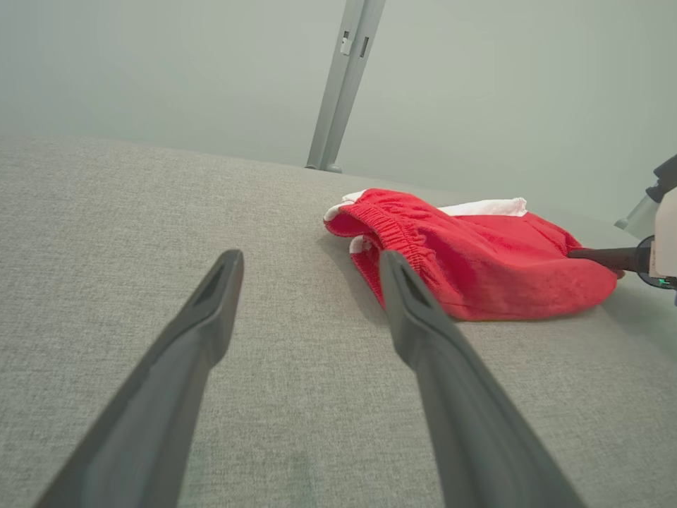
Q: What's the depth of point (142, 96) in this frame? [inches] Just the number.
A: 23.1
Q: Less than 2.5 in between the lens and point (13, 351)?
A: no
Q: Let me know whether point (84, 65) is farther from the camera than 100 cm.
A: no
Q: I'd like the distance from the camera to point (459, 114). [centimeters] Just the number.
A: 77.7
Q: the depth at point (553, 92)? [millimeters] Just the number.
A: 794
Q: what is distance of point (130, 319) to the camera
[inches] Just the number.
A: 7.3
